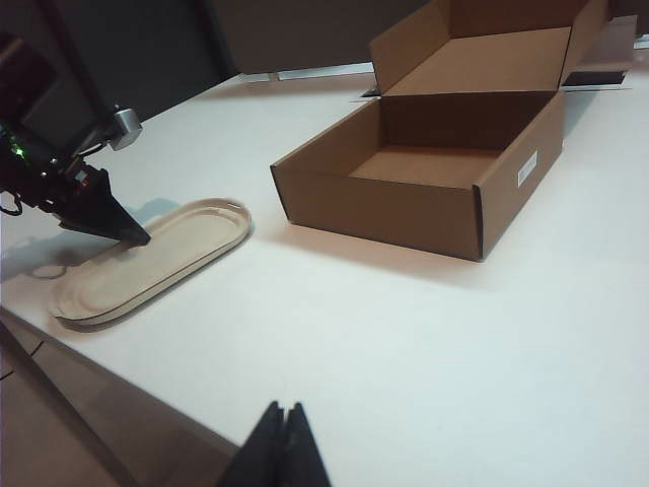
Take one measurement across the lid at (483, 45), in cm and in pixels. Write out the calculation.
True size: about 21.7 cm
Opposite edges: (371, 49), (589, 42)
Apparent size = sqrt((589 - 371)^2 + (49 - 42)^2) = 218 px
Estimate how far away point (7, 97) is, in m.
0.408
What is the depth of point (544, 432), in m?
0.225
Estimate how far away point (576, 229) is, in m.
0.345
